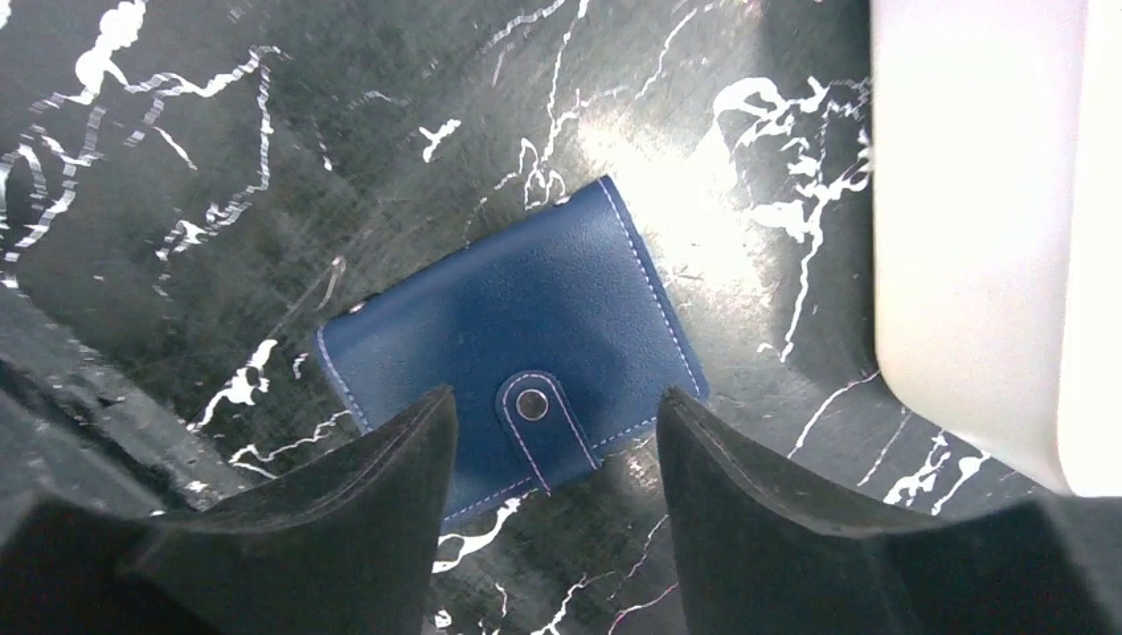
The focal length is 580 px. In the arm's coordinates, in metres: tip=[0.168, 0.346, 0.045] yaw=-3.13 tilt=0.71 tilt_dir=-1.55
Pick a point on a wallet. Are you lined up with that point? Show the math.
Wallet: pixel (531, 323)
Where the gripper would land, going straight down: (536, 366)
Gap right in the picture ≈ -0.001 m
Gap up in the picture ≈ 0.013 m
Picture right, in the arm's axes = (cos(yaw), sin(yaw)) = (cos(-3.13), sin(-3.13)) = (-1.000, -0.012)
Picture up, in the arm's axes = (-sin(yaw), cos(yaw)) = (0.012, -1.000)
Move = gap right × picture right + gap up × picture up = -0.001 × (-1.000, -0.012) + 0.013 × (0.012, -1.000) = (0.001, -0.013) m
Goal = tip + move = (0.168, 0.346) + (0.001, -0.013) = (0.169, 0.333) m
Distance to move = √(0.001² + (-0.013)²) = 0.013 m
Lined up (within 0.02 m)? 0.013 < 0.02, so yes
